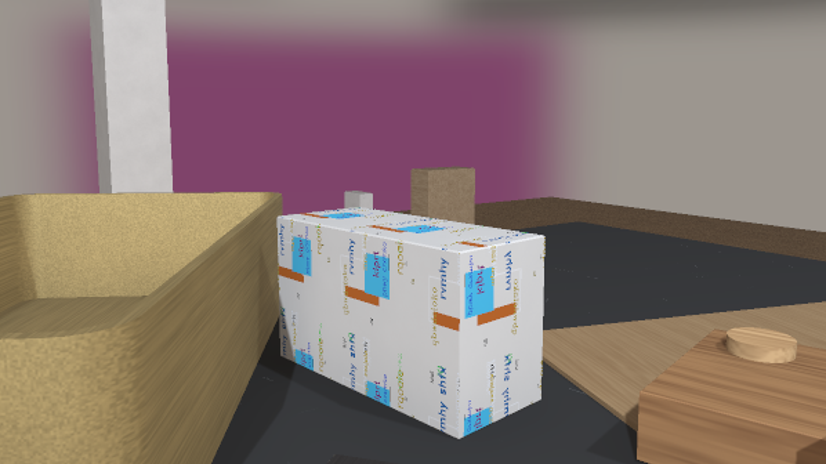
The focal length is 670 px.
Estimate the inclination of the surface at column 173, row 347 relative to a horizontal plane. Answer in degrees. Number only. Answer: 90
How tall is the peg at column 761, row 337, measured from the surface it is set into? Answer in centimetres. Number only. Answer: 0.8
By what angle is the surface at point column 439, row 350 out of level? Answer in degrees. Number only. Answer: 90
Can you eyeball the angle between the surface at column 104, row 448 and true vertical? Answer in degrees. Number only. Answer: 0
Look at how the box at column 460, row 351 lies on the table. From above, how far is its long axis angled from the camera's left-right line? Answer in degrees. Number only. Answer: 47
